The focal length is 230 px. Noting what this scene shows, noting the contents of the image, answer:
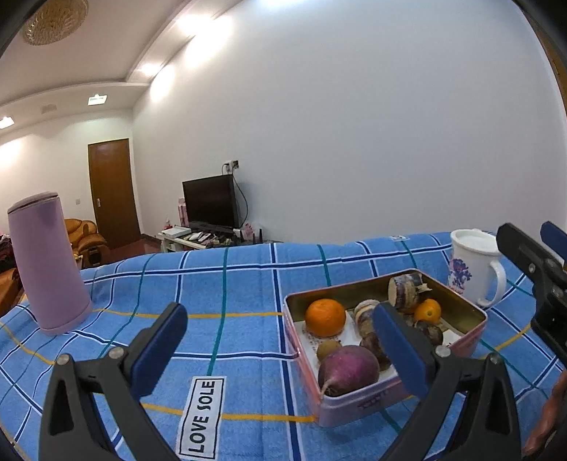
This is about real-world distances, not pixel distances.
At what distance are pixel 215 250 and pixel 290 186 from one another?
1201mm

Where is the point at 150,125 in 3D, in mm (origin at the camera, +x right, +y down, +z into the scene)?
(-2046, -1663, 2747)

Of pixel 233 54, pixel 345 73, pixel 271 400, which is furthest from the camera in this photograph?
pixel 233 54

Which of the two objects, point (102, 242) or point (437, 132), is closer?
point (437, 132)

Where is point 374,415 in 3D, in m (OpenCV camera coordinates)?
(0.077, 0.151, 0.126)

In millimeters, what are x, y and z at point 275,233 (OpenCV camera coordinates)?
(-61, 21, 1691)

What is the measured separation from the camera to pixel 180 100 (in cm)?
211.7

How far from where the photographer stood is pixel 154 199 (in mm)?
3084

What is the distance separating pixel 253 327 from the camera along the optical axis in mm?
260

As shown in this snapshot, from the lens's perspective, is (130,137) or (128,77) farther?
(130,137)

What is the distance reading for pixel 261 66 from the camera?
1382mm

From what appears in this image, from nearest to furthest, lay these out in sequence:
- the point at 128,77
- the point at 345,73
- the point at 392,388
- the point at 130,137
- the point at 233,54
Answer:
the point at 392,388 → the point at 345,73 → the point at 233,54 → the point at 128,77 → the point at 130,137

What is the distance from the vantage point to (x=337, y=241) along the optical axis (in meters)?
1.391

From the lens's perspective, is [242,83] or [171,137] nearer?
[242,83]

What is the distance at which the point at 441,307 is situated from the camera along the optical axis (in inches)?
8.87

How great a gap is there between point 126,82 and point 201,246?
3231 mm

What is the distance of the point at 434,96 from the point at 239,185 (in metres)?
1.566

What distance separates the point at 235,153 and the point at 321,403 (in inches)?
73.49

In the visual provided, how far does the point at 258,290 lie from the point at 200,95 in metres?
2.316

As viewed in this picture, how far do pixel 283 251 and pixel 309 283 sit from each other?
0.223 feet

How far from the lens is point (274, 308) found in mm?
297

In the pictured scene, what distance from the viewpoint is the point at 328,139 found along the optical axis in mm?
1263

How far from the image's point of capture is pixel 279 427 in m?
0.125
